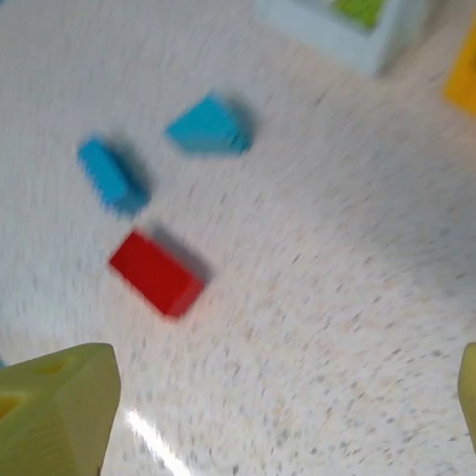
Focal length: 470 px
the red brick ahead of fingertips along the gripper's pointing direction (cm):
18.8
the red brick left/right from fingers (cm):
left: 8.5
